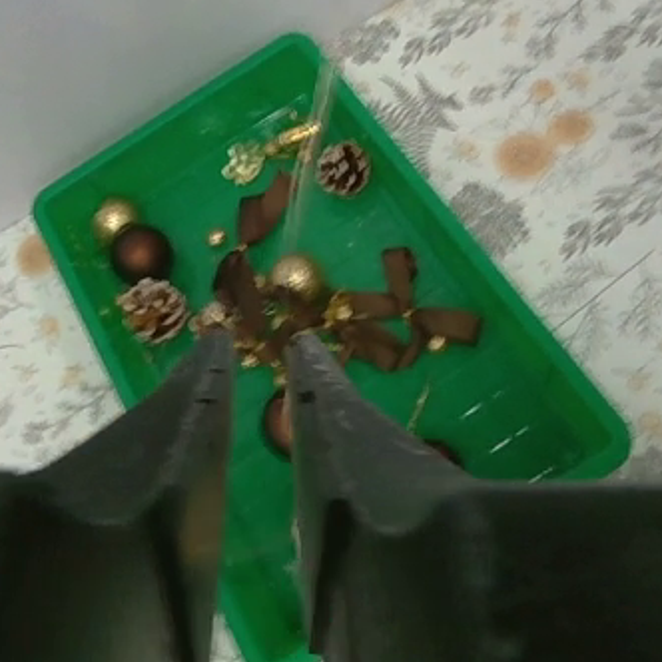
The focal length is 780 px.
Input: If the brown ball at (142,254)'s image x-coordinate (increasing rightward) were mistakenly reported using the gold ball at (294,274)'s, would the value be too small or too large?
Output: too large
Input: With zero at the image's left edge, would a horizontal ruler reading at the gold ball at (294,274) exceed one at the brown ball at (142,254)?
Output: yes
